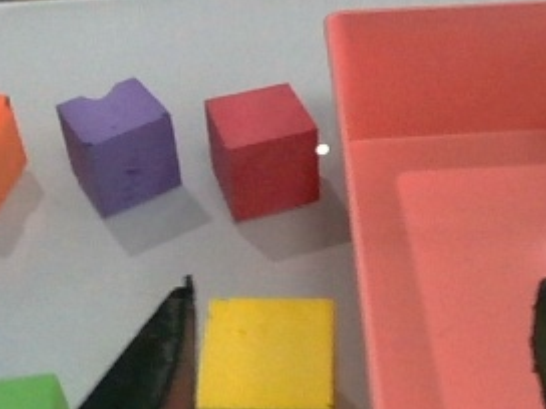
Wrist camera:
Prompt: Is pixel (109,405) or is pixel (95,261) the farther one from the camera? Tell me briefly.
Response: Pixel (95,261) is deeper.

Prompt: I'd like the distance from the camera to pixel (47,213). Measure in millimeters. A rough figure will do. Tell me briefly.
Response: Estimated at 547 millimetres.

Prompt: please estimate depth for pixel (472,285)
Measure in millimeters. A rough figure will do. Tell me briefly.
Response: I'd estimate 475 millimetres.

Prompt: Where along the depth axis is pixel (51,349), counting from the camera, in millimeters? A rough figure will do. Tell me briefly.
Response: It's roughly 457 millimetres from the lens.

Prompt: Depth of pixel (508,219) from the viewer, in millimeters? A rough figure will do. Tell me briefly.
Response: Pixel (508,219) sits about 514 millimetres away.

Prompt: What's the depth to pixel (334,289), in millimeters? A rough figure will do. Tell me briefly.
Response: Roughly 479 millimetres.

